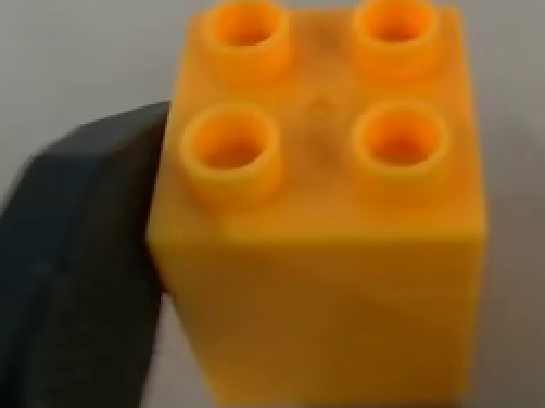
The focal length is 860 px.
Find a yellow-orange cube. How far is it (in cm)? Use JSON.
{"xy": [324, 198], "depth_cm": 7.9}
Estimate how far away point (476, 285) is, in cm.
8.2
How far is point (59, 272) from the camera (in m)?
0.07
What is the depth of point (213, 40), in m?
0.09
